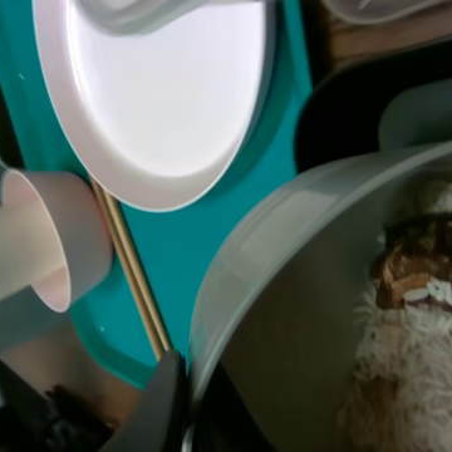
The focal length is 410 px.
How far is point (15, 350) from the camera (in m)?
0.71
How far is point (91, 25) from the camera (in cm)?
25.2
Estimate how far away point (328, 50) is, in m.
0.15
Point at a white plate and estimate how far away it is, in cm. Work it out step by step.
Location: (157, 92)
Edge pixels: (151, 210), (153, 33)
Size in pixels = √((153 - 151)² + (210 - 33)²) = 177 px
Real size ≈ 9.6 cm
Depth = focal length · real size / size in pixels = 410 · 9.6 / 177 = 22.2 cm
